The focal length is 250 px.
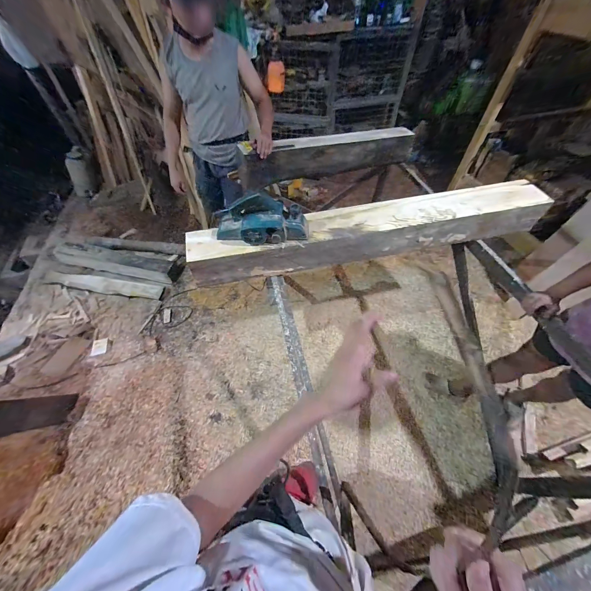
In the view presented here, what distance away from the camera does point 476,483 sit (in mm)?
1267

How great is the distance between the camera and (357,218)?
984 mm

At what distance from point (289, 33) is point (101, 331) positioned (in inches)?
101.48

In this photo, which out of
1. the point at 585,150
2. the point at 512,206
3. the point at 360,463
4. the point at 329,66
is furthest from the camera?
the point at 329,66

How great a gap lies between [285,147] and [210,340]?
1256 mm

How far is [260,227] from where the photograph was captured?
0.87 metres

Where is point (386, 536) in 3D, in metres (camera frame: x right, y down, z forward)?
(0.408, 1.078, 1.145)

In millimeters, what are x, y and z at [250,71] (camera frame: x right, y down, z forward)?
(-219, -1090, 1230)

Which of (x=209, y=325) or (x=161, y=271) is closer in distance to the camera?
(x=209, y=325)

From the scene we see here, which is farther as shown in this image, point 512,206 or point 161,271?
point 161,271

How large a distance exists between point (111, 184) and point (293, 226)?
7.291ft

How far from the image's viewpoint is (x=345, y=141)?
136.3 cm

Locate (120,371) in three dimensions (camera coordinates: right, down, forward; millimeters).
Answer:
(-1085, 473, 1573)

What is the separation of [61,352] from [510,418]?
2.65m

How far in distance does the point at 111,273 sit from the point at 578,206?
335.8 centimetres

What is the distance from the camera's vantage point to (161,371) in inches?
62.41

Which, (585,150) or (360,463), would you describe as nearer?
(360,463)

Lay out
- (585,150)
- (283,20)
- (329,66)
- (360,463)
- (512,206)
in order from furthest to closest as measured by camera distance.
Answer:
(329,66), (283,20), (585,150), (360,463), (512,206)

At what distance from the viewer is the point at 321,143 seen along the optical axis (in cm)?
131.3

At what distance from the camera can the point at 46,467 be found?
1.18 m

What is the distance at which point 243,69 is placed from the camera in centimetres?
121.3

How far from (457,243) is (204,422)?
1.58 meters

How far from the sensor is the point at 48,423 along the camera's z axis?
1283 mm
